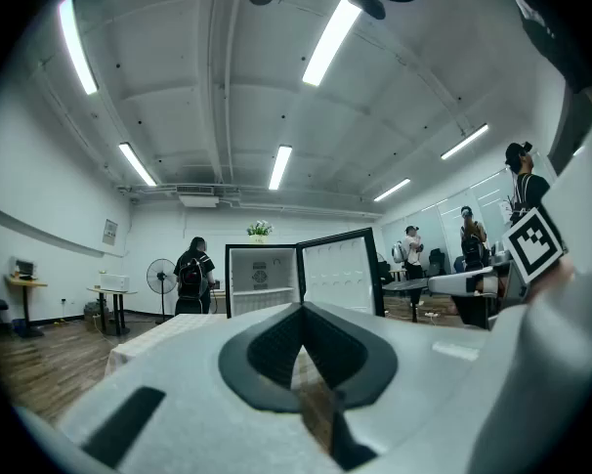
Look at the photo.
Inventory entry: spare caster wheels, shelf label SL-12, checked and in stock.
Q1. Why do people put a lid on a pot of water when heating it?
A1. A lid traps heat and steam, so the water boils faster.

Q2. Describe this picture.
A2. A wide-angle view past a gripper shows a large white room with an open cabinet-like box, a standing fan, tables and several people.

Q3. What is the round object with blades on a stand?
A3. A standing fan

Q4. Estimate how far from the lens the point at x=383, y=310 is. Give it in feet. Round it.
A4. 2

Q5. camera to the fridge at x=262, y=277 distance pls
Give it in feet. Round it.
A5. 3

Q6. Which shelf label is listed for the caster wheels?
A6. The caster wheels are listed under shelf label SL-12.

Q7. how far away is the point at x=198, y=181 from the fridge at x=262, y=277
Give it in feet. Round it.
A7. 12

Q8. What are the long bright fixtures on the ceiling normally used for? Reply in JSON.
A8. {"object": "ceiling light", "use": "lighting a room"}

